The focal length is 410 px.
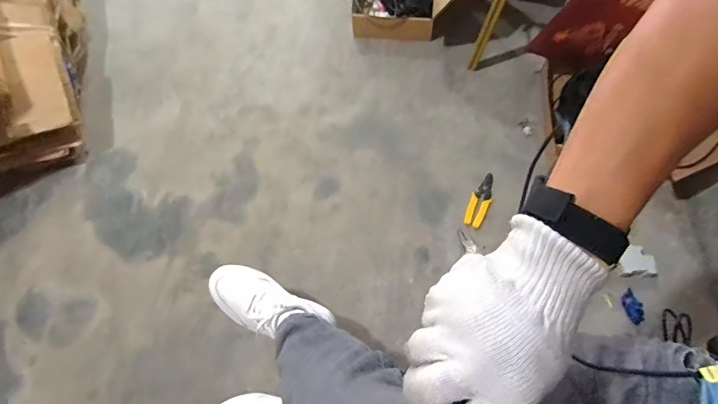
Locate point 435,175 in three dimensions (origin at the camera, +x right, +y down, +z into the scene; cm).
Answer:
(20.6, -7.2, 110.8)

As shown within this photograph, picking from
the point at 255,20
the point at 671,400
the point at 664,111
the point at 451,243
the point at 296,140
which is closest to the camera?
the point at 664,111

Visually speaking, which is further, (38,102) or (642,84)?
(38,102)

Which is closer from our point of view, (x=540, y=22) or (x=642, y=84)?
(x=642, y=84)

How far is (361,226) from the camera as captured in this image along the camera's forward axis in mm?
1050

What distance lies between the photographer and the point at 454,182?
1.11 m

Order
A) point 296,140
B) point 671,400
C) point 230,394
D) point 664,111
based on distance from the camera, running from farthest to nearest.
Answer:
point 296,140 → point 230,394 → point 671,400 → point 664,111

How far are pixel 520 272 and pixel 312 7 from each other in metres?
1.34

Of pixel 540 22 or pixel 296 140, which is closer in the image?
pixel 296 140

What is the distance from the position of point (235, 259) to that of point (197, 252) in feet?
0.35

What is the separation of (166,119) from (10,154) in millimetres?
416

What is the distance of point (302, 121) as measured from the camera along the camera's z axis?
47.36 inches

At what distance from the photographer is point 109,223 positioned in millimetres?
1022

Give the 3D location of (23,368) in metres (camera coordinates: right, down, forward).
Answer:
(-0.768, 0.380, 0.937)

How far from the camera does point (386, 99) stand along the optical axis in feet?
3.98

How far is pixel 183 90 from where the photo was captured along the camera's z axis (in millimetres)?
1273

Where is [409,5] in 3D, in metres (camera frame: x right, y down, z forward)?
(0.175, -0.682, 1.421)

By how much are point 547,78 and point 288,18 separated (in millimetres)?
841

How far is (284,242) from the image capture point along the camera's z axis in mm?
1021

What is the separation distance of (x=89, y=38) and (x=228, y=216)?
871 millimetres

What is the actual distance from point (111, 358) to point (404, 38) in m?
1.20

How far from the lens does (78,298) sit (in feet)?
3.39

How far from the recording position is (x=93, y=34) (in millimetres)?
1415
